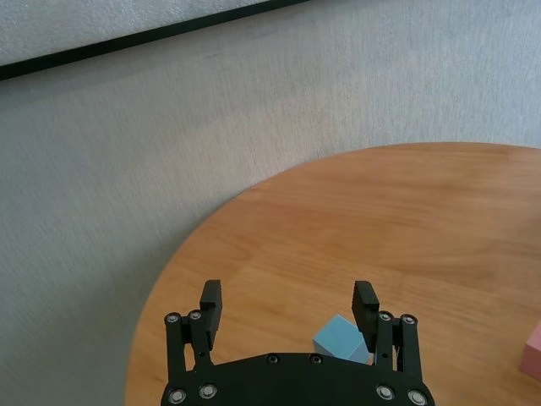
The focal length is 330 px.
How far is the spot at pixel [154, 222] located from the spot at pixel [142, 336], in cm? 19.7 centimeters.
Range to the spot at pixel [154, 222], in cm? 48.8 centimeters.
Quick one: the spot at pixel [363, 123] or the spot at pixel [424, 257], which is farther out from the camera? The spot at pixel [363, 123].
